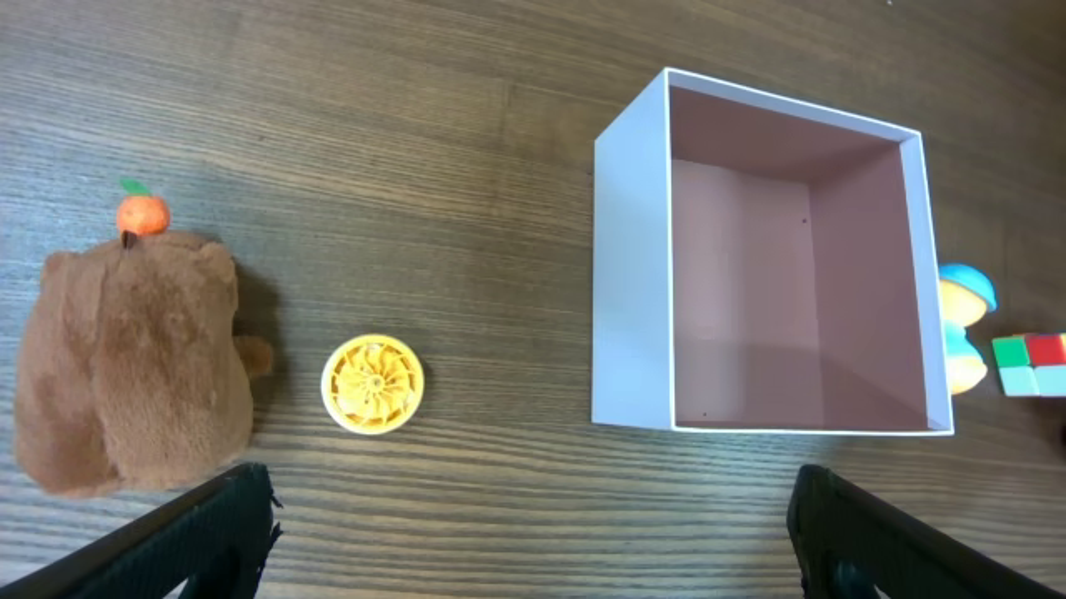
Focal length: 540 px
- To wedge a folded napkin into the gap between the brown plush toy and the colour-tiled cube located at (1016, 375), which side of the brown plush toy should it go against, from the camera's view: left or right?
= right
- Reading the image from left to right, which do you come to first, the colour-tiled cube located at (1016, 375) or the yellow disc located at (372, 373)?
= the yellow disc
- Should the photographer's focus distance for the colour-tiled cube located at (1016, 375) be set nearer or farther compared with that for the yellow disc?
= farther
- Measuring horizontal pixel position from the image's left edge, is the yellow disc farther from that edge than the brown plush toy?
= yes
